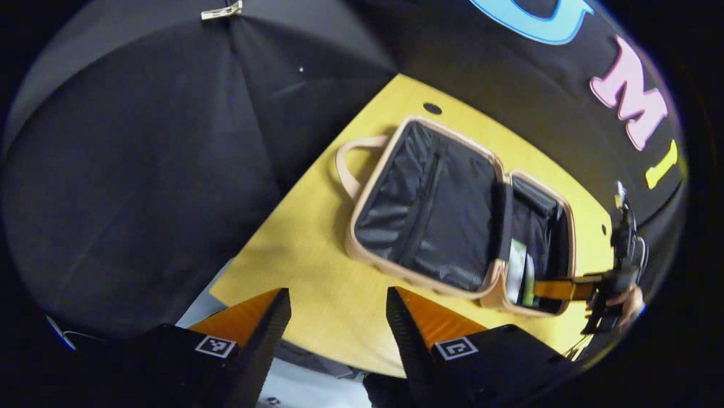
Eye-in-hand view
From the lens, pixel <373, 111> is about 483 mm away.
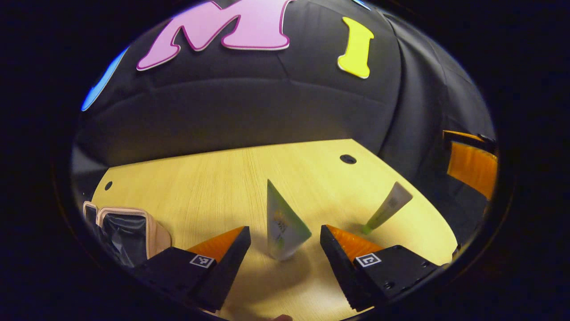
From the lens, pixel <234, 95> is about 271 mm away.
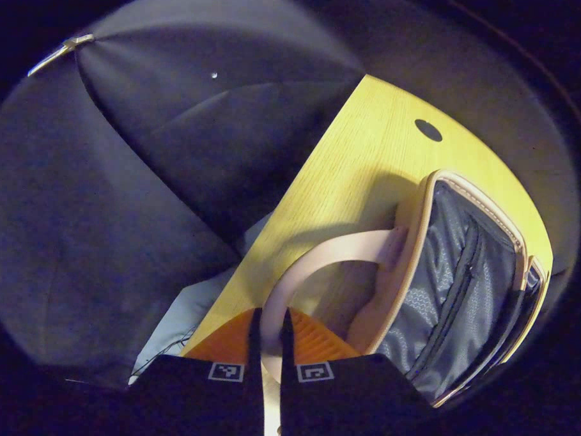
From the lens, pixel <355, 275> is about 164 mm away.
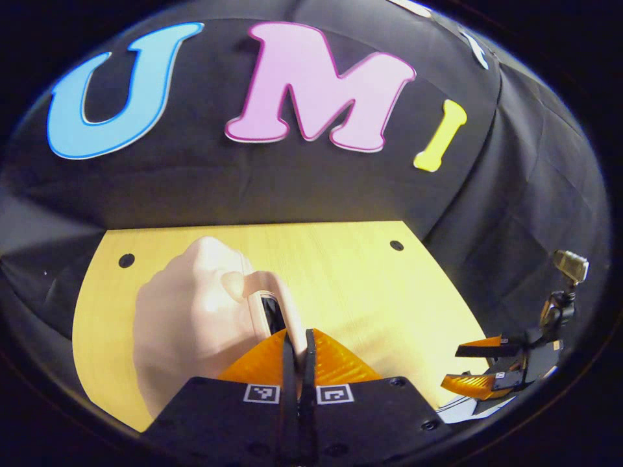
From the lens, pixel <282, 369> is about 78 mm away.
